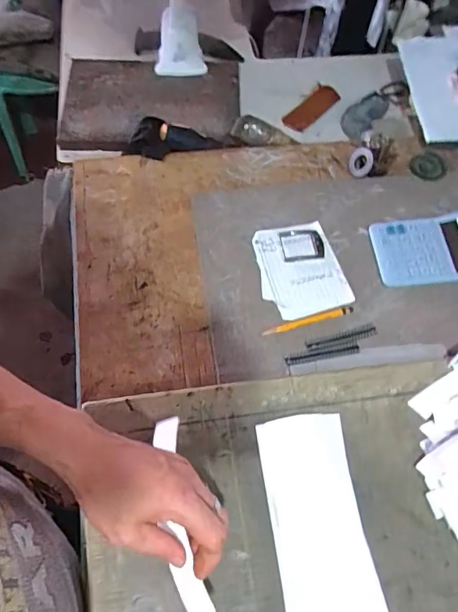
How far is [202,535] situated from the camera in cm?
33.6

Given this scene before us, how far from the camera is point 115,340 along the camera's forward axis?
55.1 centimetres

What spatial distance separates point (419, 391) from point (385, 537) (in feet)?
0.520

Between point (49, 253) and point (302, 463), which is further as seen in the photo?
point (49, 253)

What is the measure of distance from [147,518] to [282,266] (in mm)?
372

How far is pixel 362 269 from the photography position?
62.2 centimetres

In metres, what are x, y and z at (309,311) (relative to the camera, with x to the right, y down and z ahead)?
(0.099, 0.008, 0.585)

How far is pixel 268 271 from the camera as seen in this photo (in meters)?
0.615

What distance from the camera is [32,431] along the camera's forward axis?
33.5cm

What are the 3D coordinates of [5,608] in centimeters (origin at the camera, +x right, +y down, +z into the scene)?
(-12.5, 16.9, 25.1)

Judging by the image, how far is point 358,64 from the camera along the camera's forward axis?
88.2cm

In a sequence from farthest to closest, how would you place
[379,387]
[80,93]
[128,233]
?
[80,93], [128,233], [379,387]

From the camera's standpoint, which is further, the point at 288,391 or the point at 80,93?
the point at 80,93

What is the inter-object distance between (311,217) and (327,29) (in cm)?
53.6

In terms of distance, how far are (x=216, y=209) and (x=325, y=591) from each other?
18.44 inches

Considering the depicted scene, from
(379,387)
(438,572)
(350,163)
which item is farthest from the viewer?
(350,163)

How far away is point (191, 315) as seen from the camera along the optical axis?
574mm

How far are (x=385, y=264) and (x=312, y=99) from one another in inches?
14.10

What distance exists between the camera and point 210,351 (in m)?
0.557

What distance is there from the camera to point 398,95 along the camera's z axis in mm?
847

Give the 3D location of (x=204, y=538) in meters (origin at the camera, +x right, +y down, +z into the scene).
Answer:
(-0.018, 0.171, 0.336)

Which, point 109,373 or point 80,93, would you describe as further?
point 80,93

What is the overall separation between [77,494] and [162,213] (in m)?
0.413
